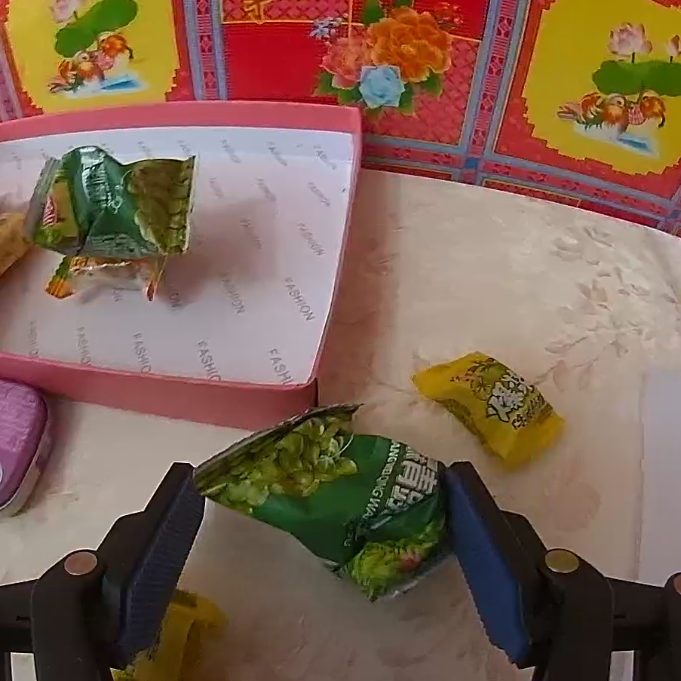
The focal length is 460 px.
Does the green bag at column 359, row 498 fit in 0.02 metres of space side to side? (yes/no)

no

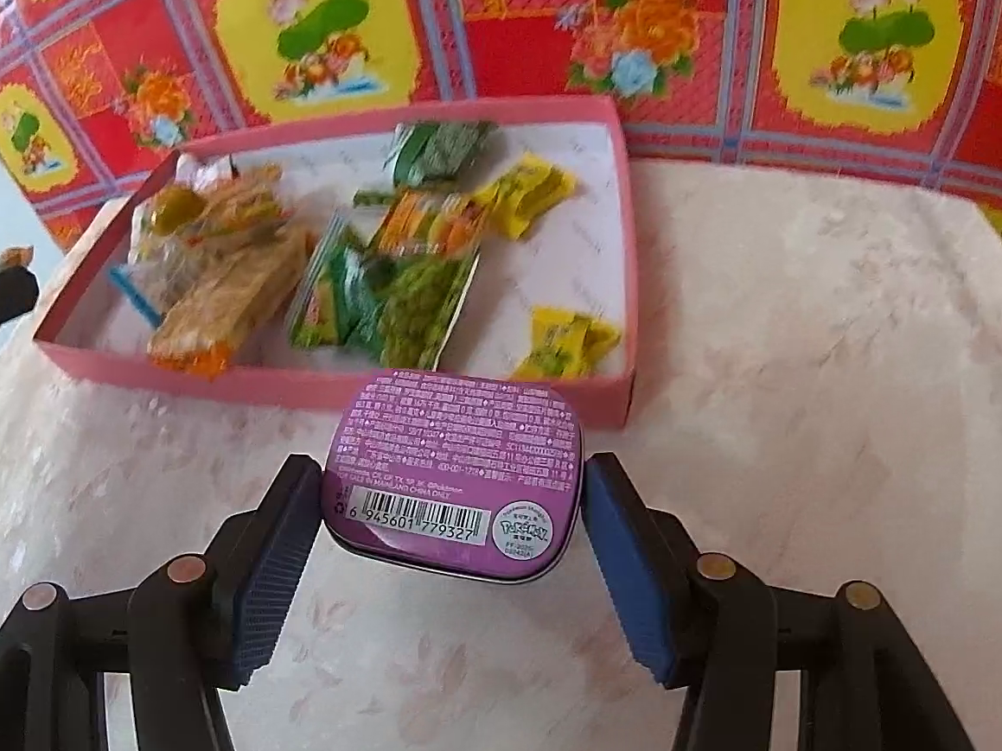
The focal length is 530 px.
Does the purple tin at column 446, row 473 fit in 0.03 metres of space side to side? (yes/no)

no

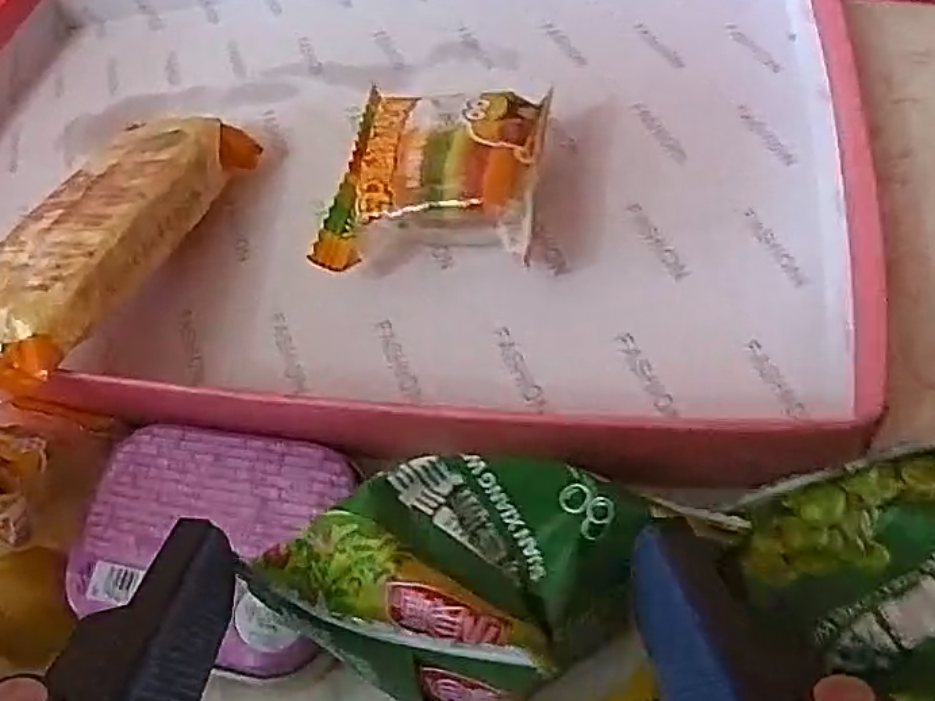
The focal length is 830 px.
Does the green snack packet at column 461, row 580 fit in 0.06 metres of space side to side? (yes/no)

yes

